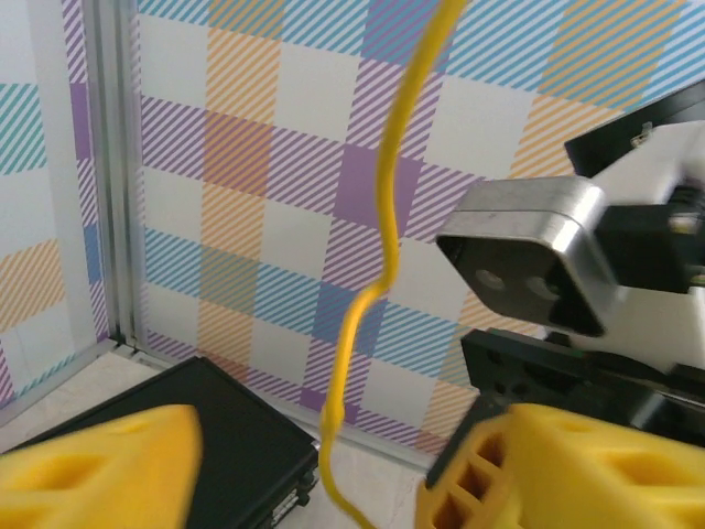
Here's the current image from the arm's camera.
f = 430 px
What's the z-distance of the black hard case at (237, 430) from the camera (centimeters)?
About 44.2 centimeters from the camera.

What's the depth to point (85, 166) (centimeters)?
About 53.1 centimeters.

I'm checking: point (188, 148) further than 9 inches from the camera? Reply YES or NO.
YES

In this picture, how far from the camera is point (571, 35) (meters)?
About 0.381 meters from the camera.

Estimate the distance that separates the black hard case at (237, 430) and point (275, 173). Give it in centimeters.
About 28.9 centimeters, straight-line.

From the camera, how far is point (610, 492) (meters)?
0.059 meters or so.

